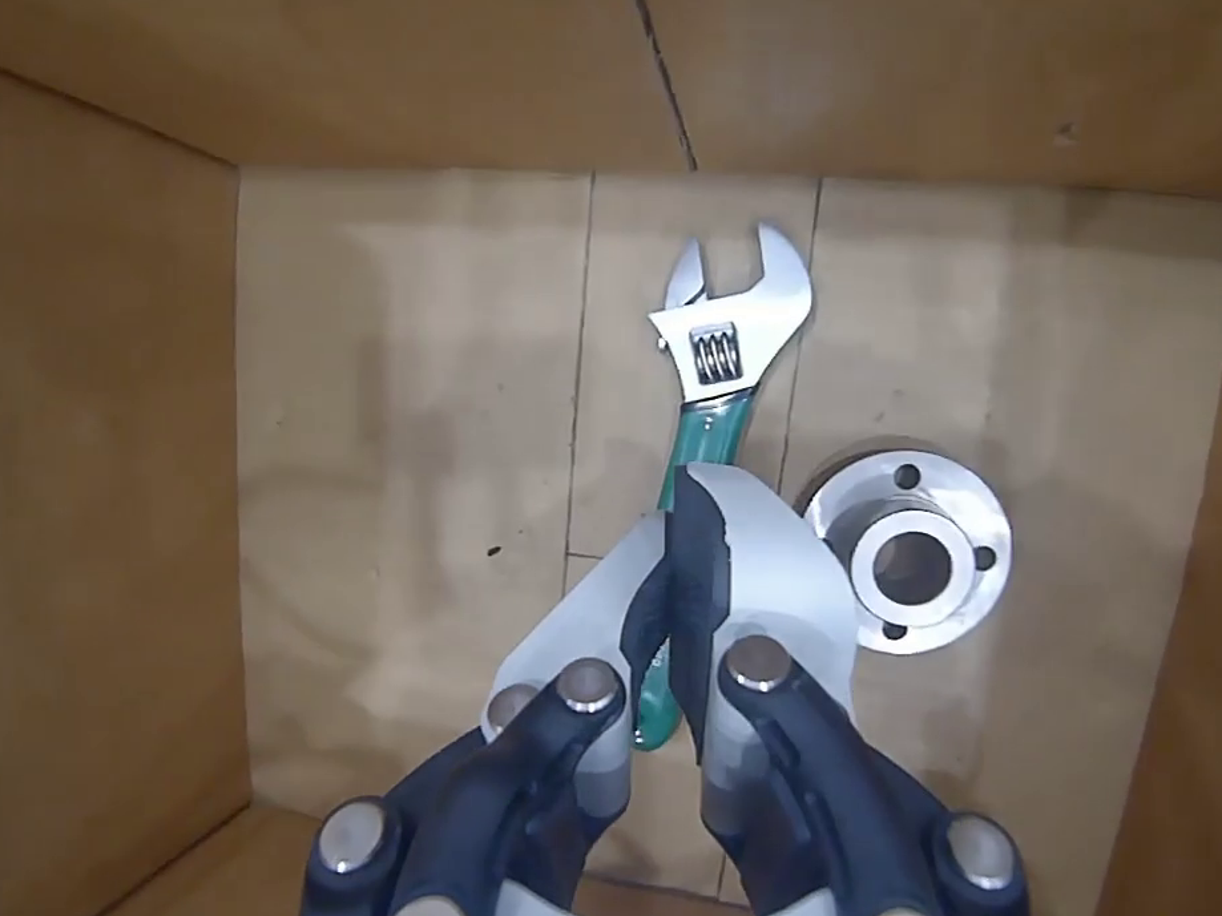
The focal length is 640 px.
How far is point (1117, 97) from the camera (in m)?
0.12
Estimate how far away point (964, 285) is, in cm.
17.0
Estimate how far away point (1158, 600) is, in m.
0.17
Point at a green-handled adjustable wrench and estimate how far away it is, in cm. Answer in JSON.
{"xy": [725, 342], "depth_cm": 17.8}
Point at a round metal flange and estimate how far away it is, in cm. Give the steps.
Pixel: (920, 532)
Endpoints: (877, 452), (957, 637)
Apparent size = sqrt((957 - 877)**2 + (637 - 452)**2) = 202 px
True size ~ 5.7 cm
Distance = focal length * true size / apparent size = 640 * 5.7 / 202 = 18.1 cm
